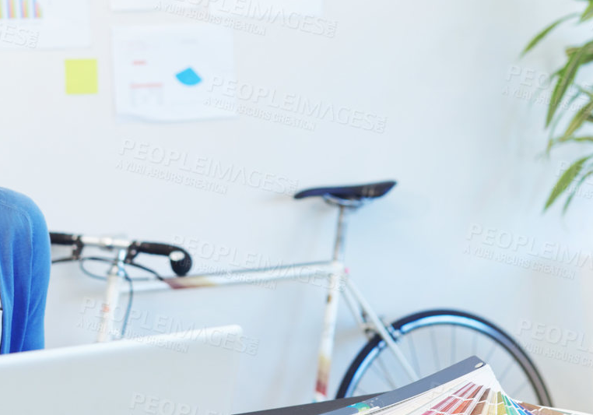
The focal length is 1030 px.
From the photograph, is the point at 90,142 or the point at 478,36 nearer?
the point at 90,142

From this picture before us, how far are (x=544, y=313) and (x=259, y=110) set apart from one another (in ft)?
3.81

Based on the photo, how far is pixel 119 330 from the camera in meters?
2.50

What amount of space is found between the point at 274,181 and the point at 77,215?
0.55 metres

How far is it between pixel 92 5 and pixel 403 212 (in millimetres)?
1082

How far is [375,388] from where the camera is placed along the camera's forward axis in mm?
3076

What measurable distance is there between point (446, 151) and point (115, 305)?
112cm

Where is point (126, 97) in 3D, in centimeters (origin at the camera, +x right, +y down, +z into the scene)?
(-43, -28, 256)

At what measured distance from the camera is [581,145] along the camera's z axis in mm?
3272

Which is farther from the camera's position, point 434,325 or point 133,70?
point 434,325

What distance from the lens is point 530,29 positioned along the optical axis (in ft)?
10.3

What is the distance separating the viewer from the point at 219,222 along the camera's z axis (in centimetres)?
272

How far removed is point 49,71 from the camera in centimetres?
247

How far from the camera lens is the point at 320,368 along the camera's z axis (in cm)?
279

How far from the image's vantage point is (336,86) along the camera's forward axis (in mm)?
2848

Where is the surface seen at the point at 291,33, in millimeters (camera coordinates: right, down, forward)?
(-15, -465, 2761)

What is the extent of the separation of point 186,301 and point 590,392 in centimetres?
119

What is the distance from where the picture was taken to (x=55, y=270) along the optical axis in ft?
8.31

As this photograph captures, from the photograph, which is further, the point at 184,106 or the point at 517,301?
the point at 517,301

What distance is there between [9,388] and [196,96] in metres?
1.90

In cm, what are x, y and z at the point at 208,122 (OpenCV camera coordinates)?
(-23, -22, 267)
